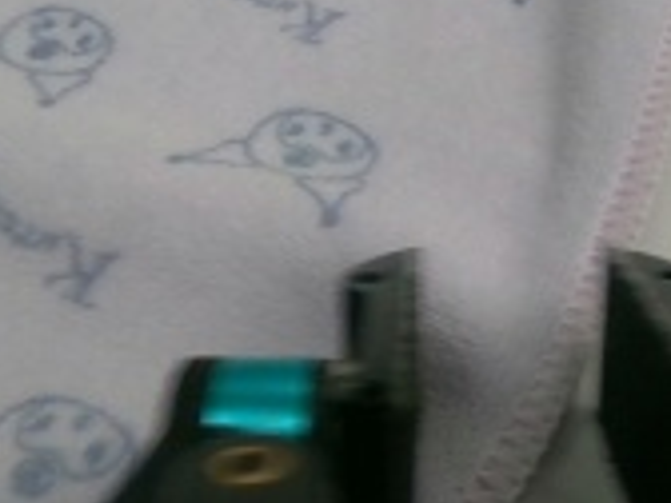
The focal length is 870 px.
Can you see whether the point at (453,281) or the point at (253,161) is farther from the camera?
Answer:
The point at (253,161).
Identify the one closer to the camera: the point at (341,53) or the point at (637,389).
Answer:
The point at (637,389).
When you look at this photo, can you tell me which of the two, the point at (325,5) or the point at (549,217), is positioned farther away from the camera that took it?
Answer:
The point at (325,5).
